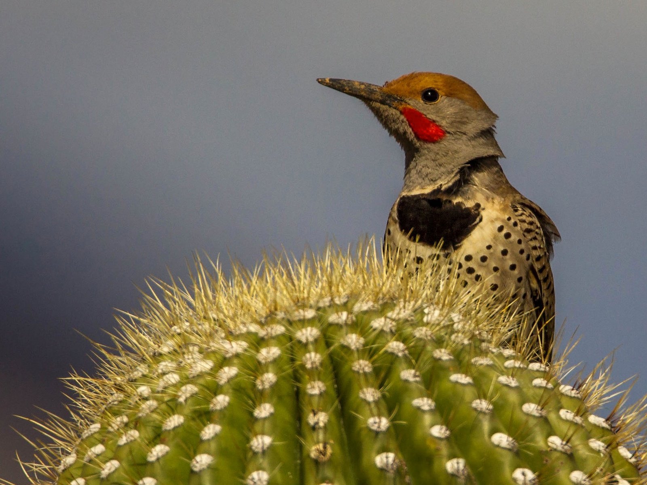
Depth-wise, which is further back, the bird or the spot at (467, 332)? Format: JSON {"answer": "bird"}
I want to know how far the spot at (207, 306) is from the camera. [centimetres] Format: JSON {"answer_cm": 31}
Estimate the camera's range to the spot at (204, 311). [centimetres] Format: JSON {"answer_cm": 31}
